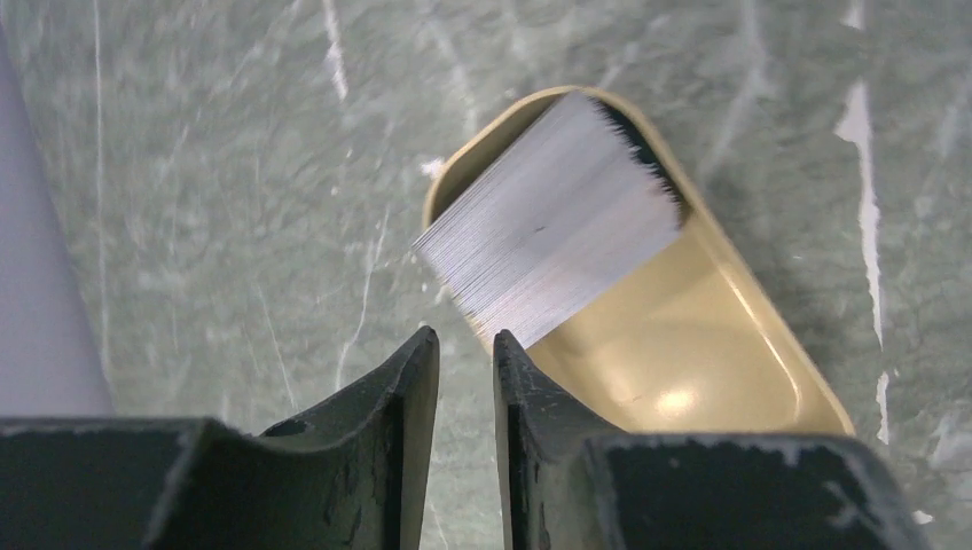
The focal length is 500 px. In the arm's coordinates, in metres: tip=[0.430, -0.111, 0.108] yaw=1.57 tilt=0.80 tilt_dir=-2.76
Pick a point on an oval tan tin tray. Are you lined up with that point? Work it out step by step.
Oval tan tin tray: at (676, 355)
Where the gripper would land if lowered straight down: (506, 308)
Offset right in the image ≈ 0.062 m
Offset up in the image ≈ -0.027 m
Image right, in the arm's axes = (cos(yaw), sin(yaw)) = (cos(1.57), sin(1.57)) = (0.001, 1.000)
Image up, in the arm's axes = (-sin(yaw), cos(yaw)) = (-1.000, 0.001)
Move = offset right * image right + offset up * image up = 0.062 * (0.001, 1.000) + (-0.027) * (-1.000, 0.001) = (0.027, 0.062) m
New position = tip + move = (0.430, -0.111) + (0.027, 0.062) = (0.457, -0.049) m
Distance to move = sqrt(0.027^2 + 0.062^2) = 0.068 m
Lined up (within 0.02 m)? 0.068 >= 0.02, so no
